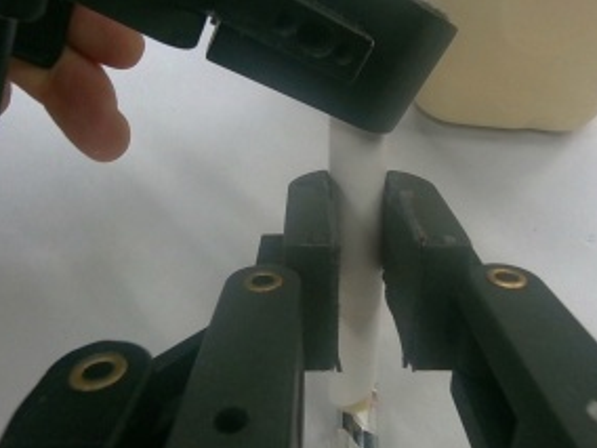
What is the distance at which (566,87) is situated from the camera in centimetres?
16.6

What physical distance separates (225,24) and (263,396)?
0.174 feet

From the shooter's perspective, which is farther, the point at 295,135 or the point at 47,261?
the point at 295,135

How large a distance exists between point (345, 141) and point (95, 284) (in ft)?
0.400

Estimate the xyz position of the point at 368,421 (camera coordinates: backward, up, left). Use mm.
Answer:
(-128, -56, -20)

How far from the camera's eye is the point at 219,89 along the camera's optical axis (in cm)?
22.9

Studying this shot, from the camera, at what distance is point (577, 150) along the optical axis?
0.618 ft

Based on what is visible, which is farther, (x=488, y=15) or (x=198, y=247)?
(x=198, y=247)

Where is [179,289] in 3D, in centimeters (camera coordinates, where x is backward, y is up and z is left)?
(-16.7, -2.3, 4.2)

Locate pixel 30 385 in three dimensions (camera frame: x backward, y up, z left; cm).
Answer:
(-15.2, -5.2, 8.6)

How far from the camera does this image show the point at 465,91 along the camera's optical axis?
0.578 ft

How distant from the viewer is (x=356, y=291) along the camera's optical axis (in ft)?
0.315

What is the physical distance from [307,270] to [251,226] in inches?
4.16

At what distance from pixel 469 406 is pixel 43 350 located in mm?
143

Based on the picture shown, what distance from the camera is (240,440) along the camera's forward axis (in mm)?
47

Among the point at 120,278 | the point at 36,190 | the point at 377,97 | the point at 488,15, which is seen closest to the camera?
the point at 377,97

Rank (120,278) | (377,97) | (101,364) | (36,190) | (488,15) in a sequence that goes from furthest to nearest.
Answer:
(36,190) → (120,278) → (488,15) → (377,97) → (101,364)

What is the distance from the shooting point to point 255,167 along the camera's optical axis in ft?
0.648

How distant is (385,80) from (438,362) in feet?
0.165

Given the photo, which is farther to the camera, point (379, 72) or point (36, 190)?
point (36, 190)

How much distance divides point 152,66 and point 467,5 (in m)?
0.164

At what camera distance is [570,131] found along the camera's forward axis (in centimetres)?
19.4

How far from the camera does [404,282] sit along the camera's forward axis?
0.081 m
